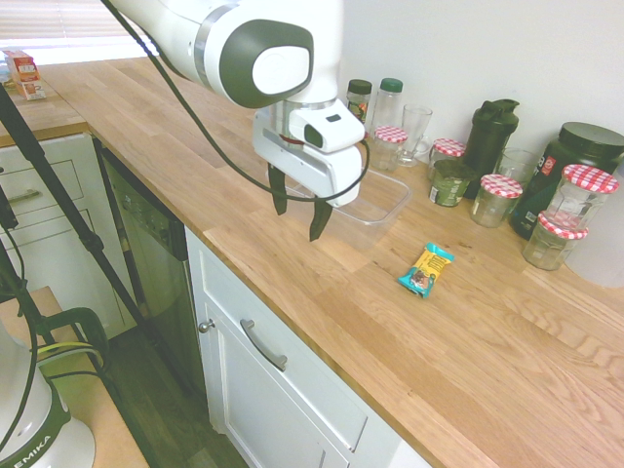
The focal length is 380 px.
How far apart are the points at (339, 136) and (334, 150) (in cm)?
1.7
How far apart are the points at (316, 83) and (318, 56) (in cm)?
3.8
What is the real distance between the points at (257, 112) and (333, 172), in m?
0.17
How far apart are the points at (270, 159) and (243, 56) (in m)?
0.23
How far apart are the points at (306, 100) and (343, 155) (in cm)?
7.8
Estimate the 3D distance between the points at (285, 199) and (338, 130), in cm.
20.4
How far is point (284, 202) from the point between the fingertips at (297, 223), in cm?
4.4
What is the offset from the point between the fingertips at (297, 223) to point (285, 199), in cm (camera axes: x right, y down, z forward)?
-2.1, -4.1, 0.9
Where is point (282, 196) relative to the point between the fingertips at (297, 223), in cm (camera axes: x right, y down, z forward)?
-2.6, -4.5, 0.0
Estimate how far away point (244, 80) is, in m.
0.36
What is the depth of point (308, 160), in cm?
51.1
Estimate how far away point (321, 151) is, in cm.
46.7
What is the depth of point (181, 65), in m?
0.42
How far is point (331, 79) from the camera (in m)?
0.45
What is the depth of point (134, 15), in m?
0.38
